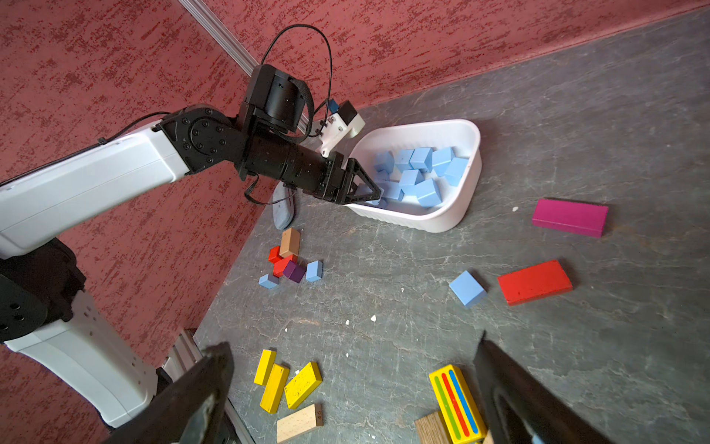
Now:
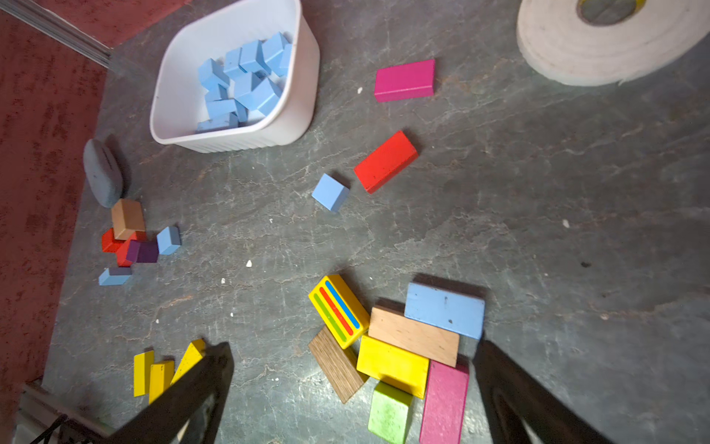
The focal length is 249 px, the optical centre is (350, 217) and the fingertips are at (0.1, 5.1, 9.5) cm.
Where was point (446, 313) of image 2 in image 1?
out of view
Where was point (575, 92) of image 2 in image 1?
out of view
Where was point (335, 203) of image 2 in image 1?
[471, 301]
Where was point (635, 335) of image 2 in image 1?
out of view
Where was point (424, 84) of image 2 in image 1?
[592, 226]
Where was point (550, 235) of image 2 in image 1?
out of view
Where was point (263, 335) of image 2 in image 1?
[370, 388]
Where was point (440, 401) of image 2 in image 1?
out of view
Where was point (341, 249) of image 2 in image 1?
[466, 345]
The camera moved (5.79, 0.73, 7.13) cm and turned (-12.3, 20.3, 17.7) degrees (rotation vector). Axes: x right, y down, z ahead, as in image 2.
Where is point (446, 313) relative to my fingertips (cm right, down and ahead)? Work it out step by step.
Same point in image 1: out of view, so can't triangulate
Depth ≈ 20.3 cm
Right of the camera ≈ 7.8 cm
Down from the camera ≈ 7.3 cm
From the fingertips = (right, down, depth) − fingertips = (7.8, 7.3, 20.3) − (0.1, 5.1, 9.5) = (7.7, 2.2, 10.8) cm
If I closed now, would that point be between the fingertips? no
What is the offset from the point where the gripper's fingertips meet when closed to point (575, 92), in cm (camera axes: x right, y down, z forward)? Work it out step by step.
Same point in image 1: out of view, so can't triangulate
Depth ≈ 20.4 cm
Right of the camera ≈ 18.5 cm
Down from the camera ≈ -9.5 cm
From the fingertips = (right, down, depth) − fingertips = (18.5, -9.5, 20.4) − (0.1, 5.1, 9.5) = (18.4, -14.6, 10.9) cm
If I closed now, would that point be between the fingertips? no
